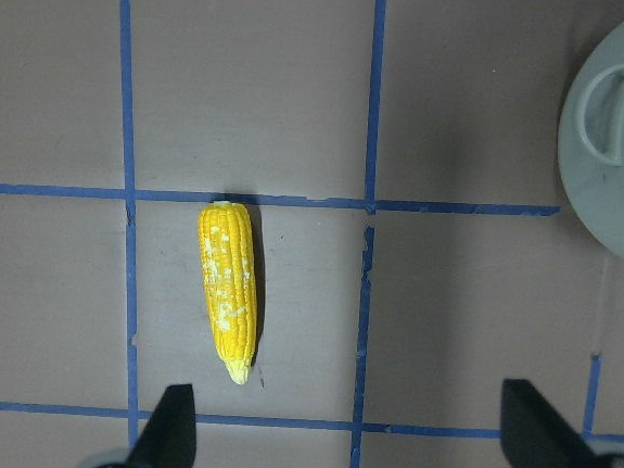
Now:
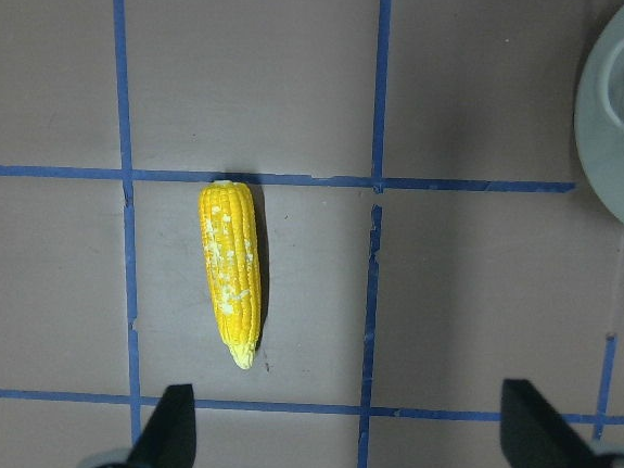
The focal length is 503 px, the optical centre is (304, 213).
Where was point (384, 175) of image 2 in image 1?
[377, 197]
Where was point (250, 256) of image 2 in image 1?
[246, 275]
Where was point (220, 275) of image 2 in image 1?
[218, 292]
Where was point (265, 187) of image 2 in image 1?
[262, 207]
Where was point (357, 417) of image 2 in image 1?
[349, 433]
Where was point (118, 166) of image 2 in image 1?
[121, 186]
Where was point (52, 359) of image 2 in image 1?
[52, 373]
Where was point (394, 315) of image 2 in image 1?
[386, 333]
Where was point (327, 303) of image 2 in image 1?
[321, 320]
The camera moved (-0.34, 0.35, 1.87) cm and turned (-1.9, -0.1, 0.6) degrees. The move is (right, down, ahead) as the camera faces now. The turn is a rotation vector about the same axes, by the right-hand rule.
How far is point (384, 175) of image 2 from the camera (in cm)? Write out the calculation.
In image 1: (377, 197)
Lens distortion: small
Corrected for the turn = (377, 197) rotated by (1.9, 0.1, -0.6) degrees = (378, 180)
Disparity in x = 378 − 384 = -6 px, too small to triangulate
Estimated depth ≈ 47.1 cm
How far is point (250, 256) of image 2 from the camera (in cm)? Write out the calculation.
In image 1: (246, 275)
Lens distortion: small
Corrected for the turn = (246, 275) rotated by (1.9, 0.1, -0.6) degrees = (248, 259)
Disparity in y = 259 − 256 = 3 px, too small to triangulate
Estimated depth ≈ 44.8 cm
